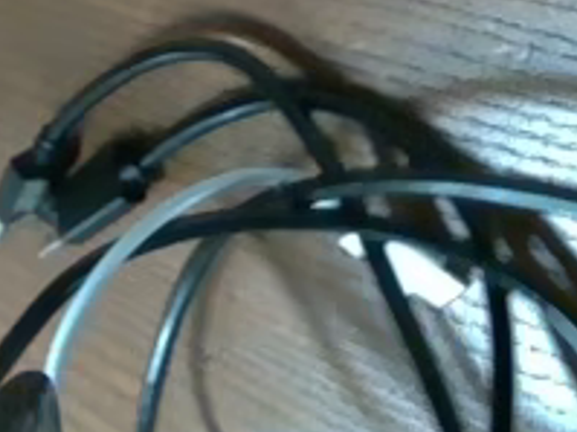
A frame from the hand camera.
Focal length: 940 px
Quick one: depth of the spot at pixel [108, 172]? The spot at pixel [108, 172] sits about 21.2 cm away.
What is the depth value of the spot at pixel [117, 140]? Somewhere near 21.4 cm.
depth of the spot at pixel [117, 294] I'd say 23.4 cm.
